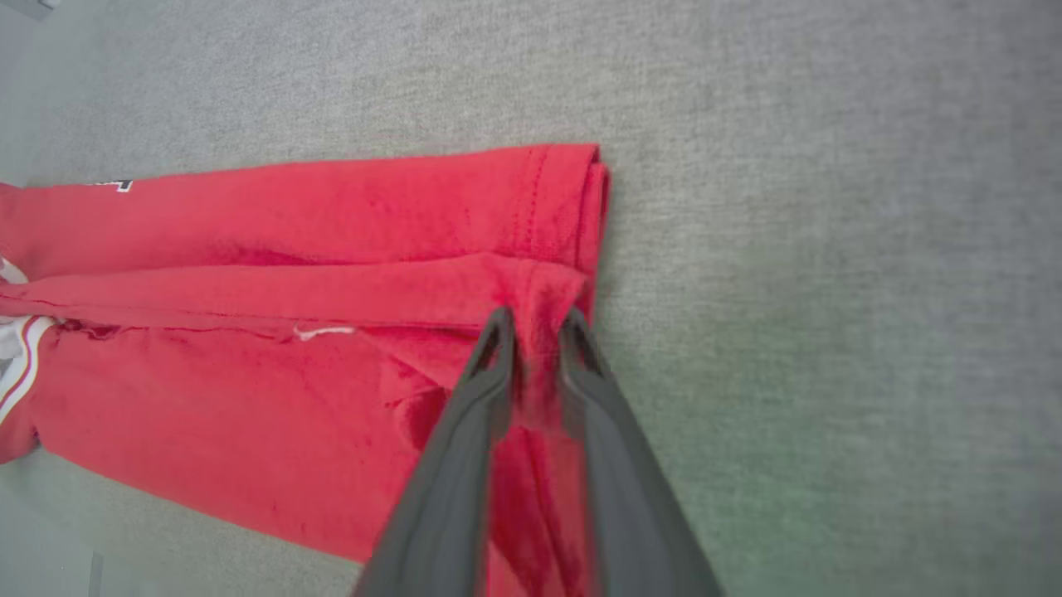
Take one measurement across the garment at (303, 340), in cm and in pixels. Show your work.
Actual size ≈ 14.0 cm
Edges: (303, 163), (303, 544)
Apparent size = 544 - 163 = 381 px
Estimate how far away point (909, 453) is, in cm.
8.8
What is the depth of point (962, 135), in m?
0.089
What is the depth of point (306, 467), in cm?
14.0
